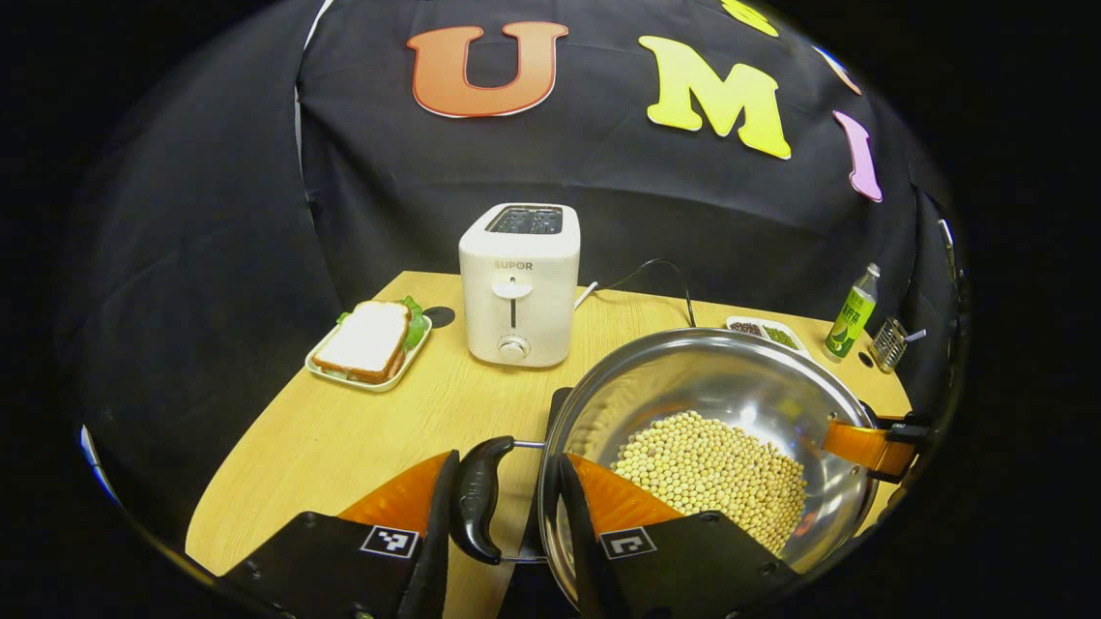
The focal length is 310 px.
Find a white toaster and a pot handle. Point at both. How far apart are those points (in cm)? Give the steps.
White toaster: at (523, 239), depth ~ 28.4 cm
Pot handle: at (476, 495), depth ~ 10.5 cm
Offset across the image ~ 17.1 cm
Depth offset = 28.4 - 10.5 = 17.9 cm
Total distance = sqrt(offset across the image**2 + depth offset**2) = sqrt(17.1**2 + 17.9**2) = 24.8 cm
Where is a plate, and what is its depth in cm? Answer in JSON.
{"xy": [386, 386], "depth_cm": 30.5}
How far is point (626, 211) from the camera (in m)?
0.511
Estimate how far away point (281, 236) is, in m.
0.454
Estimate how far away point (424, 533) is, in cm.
7.2
